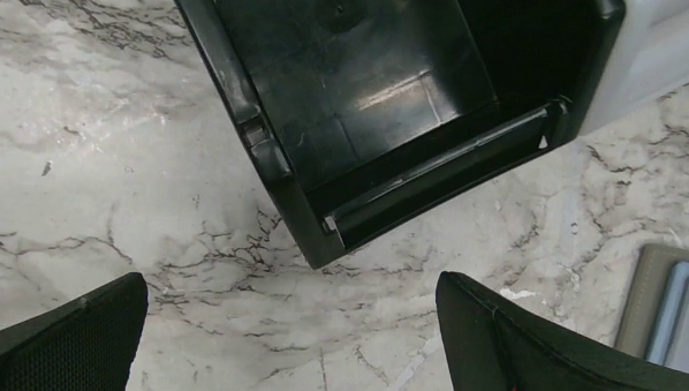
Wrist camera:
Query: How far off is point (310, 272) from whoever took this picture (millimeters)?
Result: 228 millimeters
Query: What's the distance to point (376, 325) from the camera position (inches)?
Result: 9.2 inches
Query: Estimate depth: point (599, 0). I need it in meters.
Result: 0.157 meters
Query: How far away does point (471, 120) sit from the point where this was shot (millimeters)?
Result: 230 millimeters
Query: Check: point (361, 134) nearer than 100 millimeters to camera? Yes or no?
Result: no
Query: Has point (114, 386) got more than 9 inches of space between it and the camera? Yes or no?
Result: no
